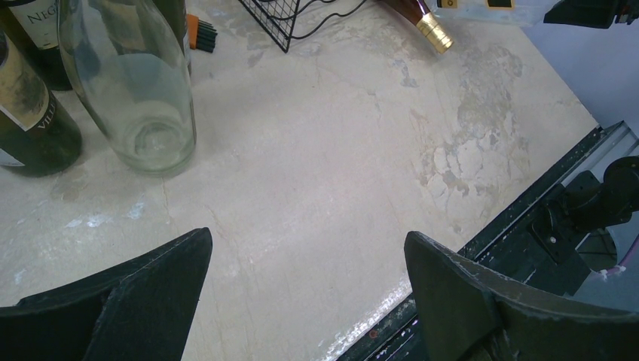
If someone blew on the bottle near (134, 94) from the side facing away from the middle of the photo, which way would it drift in the image, left or right?

Right.

Which side of the frame, left or right, holds the bottle near (134, 94)?

Left.

